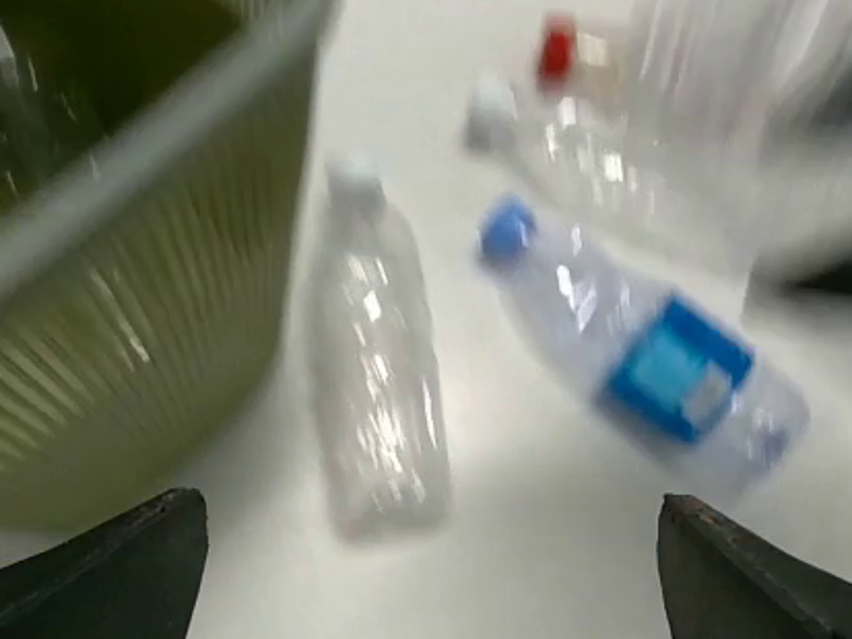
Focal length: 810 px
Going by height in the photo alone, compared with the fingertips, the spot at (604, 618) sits lower.
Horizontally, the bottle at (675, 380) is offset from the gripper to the right.
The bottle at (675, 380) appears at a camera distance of 467 millimetres.
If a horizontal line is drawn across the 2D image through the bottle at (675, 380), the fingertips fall below it.
